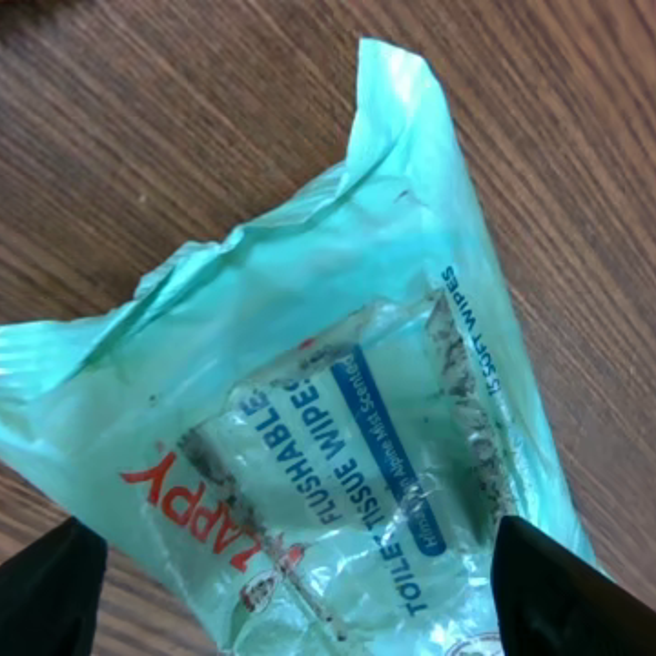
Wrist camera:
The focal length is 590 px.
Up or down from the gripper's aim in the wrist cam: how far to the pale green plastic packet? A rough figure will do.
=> The vertical component of the pale green plastic packet's offset from the gripper axis, in the wrist image, is 24 millimetres up.
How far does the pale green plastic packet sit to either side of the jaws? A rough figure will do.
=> The arm's lateral step to align the jaws with the pale green plastic packet is 2 millimetres left.
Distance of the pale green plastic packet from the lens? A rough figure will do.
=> The distance between the lens and the pale green plastic packet is 84 millimetres.
